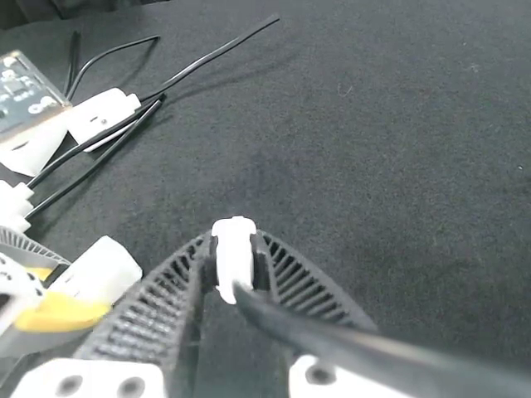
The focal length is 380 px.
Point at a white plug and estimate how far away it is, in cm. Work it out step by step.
Location: (108, 108)
Edge pixels: (69, 130), (133, 94)
Size in pixels = √((133 − 69)² + (130 − 94)²) = 73 px
Actual size ≈ 5.3 cm
Distance = focal length × actual size / size in pixels = 380 × 5.3 / 73 = 27.6 cm
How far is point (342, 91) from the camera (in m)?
0.277
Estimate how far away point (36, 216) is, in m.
0.264
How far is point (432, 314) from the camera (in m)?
0.186
